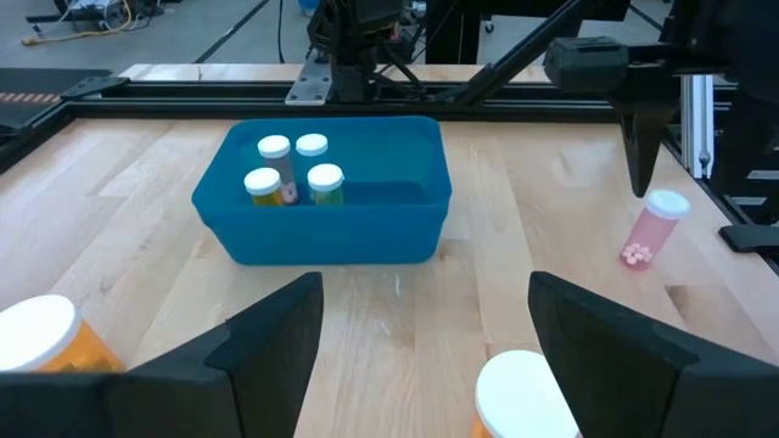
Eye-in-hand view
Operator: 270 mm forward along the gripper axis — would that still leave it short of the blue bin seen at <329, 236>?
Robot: Nope
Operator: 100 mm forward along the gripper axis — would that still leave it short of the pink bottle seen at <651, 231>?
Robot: Yep
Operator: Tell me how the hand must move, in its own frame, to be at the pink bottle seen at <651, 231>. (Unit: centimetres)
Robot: right by 17.8, down by 4.8, forward by 17.1
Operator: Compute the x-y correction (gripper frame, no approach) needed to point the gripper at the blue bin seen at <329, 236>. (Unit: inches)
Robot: left by 2.3, down by 2.1
